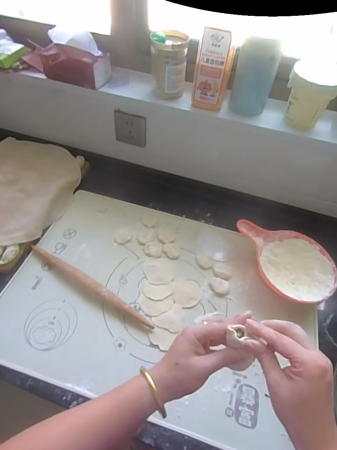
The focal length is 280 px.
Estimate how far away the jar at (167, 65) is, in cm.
63.9
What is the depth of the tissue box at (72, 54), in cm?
67.9
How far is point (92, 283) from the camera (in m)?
0.587
